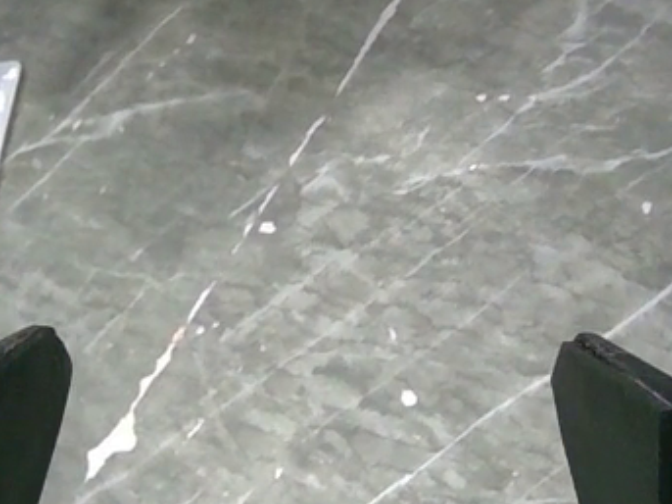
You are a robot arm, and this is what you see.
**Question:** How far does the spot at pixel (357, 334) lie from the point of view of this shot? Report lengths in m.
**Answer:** 0.391 m

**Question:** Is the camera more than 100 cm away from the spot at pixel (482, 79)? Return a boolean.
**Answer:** false

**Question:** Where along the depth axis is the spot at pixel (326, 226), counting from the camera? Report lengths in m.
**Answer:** 0.413 m

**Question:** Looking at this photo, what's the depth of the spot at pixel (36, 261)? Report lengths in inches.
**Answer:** 18.5 in

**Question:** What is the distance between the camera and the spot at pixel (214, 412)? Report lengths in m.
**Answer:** 0.404 m

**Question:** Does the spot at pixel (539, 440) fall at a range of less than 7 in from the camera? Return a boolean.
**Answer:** false

